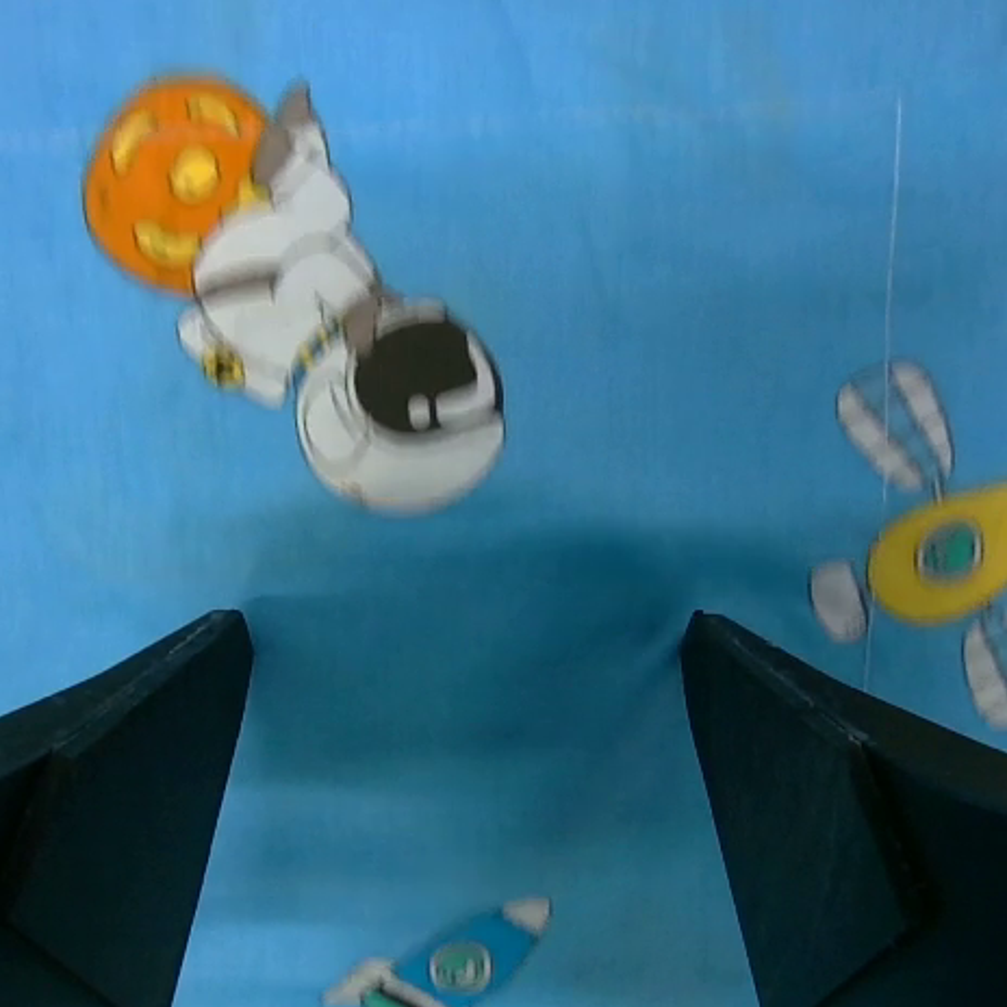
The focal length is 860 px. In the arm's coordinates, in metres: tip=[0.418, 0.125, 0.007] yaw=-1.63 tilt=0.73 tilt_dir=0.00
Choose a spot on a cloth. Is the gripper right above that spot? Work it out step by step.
Cloth: at (658, 220)
Spot straight below the gripper: (462, 626)
Offset right in the picture: about 0.033 m
Offset up in the picture: about 0.069 m
Picture right, in the arm's axes = (cos(yaw), sin(yaw)) = (cos(-1.63), sin(-1.63)) = (-0.059, -0.998)
Picture up, in the arm's axes = (-sin(yaw), cos(yaw)) = (0.998, -0.059)
Move = offset right * picture right + offset up * picture up = 0.033 * (-0.059, -0.998) + 0.069 * (0.998, -0.059) = (0.067, -0.037) m
Goal = tip + move = (0.418, 0.125) + (0.067, -0.037) = (0.485, 0.088) m
Length of the move = sqrt(0.067^2 + (-0.037)^2) = 0.077 m
Lined up (within 0.02 m)? 0.077 >= 0.02, so no
